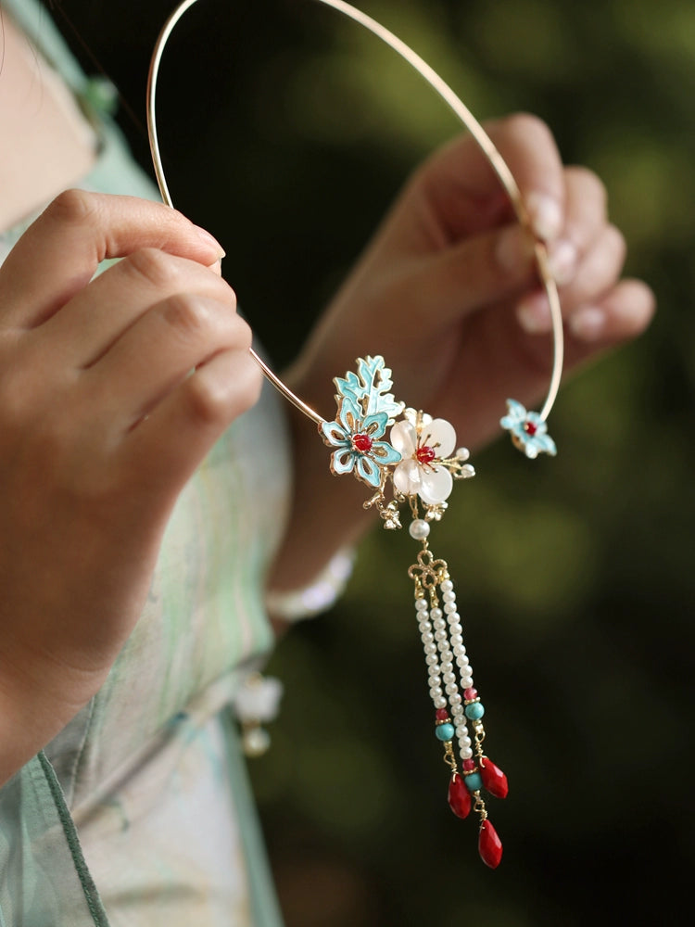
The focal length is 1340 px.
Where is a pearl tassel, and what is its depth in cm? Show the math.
Position in the image: (455, 693)
Edge pixels: (416, 518), (491, 866)
Span in pixels = sqrt((491 - 416)**2 + (866 - 518)**2) = 356 px
True span ~ 7.9 cm
Distance = focal length * true span / span in pixels = 1340 * 7.9 / 356 = 29.7 cm
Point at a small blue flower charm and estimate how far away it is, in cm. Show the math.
Position in the image: (360, 443)
Edge pixels: (340, 400), (380, 486)
Span in pixels = sqrt((380 - 340)**2 + (486 - 400)**2) = 95 px
True span ~ 2.1 cm
Distance = focal length * true span / span in pixels = 1340 * 2.1 / 95 = 29.6 cm
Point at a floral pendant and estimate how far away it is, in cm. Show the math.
Position in the image: (427, 492)
Edge pixels: (383, 359), (494, 867)
Span in pixels = sqrt((494 - 383)**2 + (867 - 359)**2) = 520 px
True span ~ 11.5 cm
Distance = focal length * true span / span in pixels = 1340 * 11.5 / 520 = 29.6 cm
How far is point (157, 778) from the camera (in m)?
0.361
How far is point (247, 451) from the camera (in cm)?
41.0
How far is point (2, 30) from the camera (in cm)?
30.8
